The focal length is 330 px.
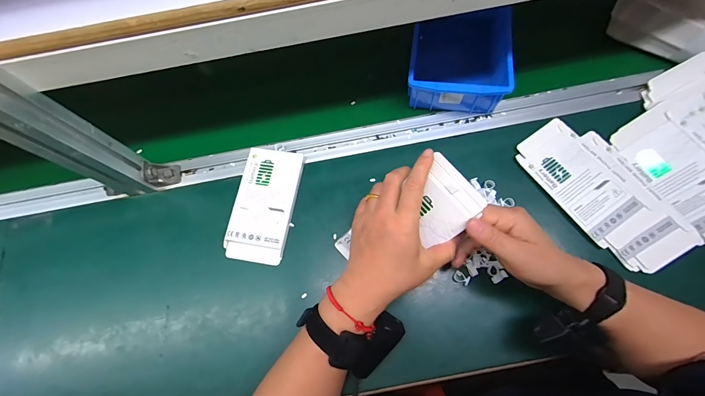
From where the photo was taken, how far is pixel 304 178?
0.457 m

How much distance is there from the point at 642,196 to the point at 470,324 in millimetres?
266

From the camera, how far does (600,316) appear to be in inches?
12.61

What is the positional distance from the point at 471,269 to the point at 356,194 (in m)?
0.174

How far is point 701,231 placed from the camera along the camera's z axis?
0.391m

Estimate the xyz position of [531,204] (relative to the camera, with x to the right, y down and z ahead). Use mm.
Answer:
(232, 8, 424)

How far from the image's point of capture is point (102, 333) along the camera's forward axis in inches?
16.06

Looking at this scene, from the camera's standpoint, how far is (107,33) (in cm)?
26.9

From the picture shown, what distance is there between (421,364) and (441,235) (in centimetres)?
16.6

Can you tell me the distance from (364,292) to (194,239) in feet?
0.867

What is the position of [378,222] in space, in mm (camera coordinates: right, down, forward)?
(25, 23, 315)

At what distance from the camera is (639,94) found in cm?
46.0

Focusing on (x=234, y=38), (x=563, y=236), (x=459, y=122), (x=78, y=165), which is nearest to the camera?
(x=234, y=38)

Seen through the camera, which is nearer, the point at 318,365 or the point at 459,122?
the point at 318,365

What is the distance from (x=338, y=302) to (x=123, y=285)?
1.020ft

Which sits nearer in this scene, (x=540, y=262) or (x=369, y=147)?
(x=540, y=262)

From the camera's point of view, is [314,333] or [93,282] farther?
[93,282]

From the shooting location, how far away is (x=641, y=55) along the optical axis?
49.7cm

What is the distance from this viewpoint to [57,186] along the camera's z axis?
0.495 metres

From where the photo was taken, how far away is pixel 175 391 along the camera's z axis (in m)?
0.382

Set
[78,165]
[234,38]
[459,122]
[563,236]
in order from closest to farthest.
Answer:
[234,38] < [78,165] < [563,236] < [459,122]

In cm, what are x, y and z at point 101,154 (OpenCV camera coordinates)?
(-29.0, -5.1, 37.7)

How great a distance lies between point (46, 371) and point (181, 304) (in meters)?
0.175
